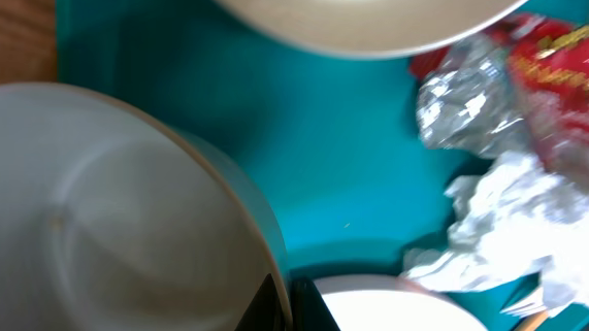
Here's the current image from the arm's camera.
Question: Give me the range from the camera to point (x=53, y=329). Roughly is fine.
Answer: About 11 cm.

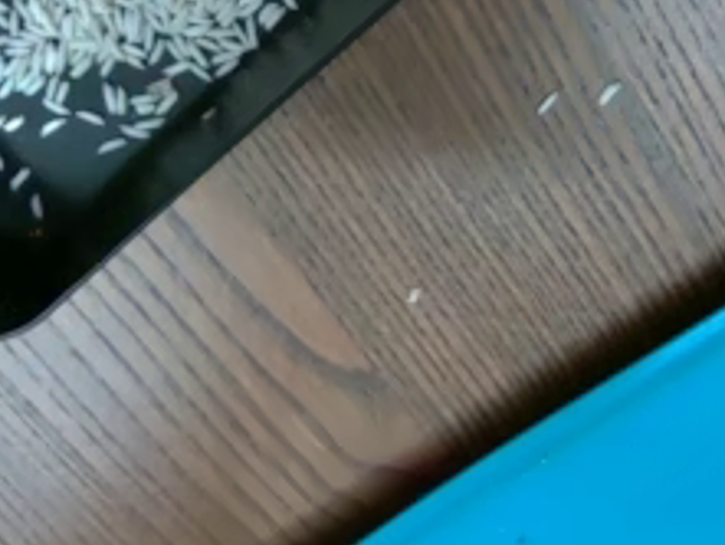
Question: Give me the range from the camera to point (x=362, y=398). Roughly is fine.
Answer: About 28 cm.

